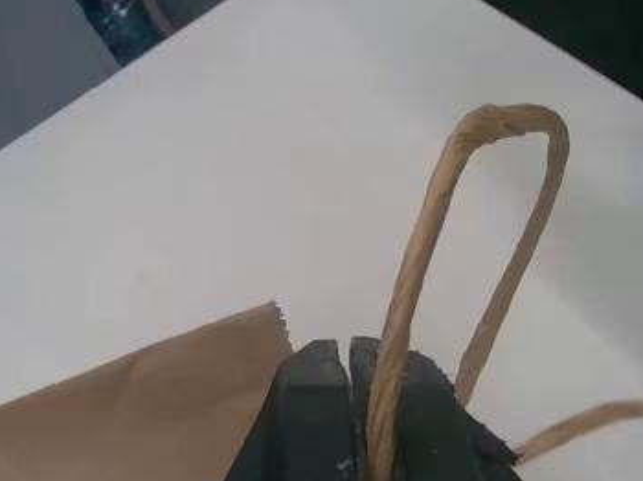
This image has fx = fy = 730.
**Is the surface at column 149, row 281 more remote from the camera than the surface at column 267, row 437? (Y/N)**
Y.

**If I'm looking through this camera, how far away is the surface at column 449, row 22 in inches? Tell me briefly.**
The distance from the camera to the surface at column 449, row 22 is 14.4 in.

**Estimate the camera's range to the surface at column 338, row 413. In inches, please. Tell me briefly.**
The z-distance from the camera to the surface at column 338, row 413 is 2.8 in.

